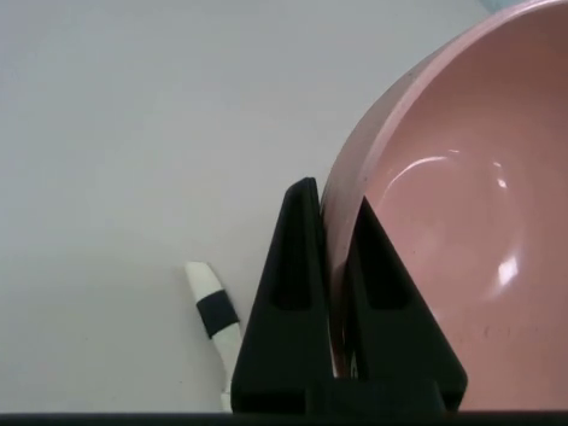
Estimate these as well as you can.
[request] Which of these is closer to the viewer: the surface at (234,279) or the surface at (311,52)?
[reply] That would be the surface at (234,279).
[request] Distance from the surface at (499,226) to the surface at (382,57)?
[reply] Close to 43.2cm.
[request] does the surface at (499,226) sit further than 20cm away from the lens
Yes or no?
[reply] No.
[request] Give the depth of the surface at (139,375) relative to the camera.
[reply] Its depth is about 26.8cm.
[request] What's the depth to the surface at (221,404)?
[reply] I'd estimate 26.7cm.
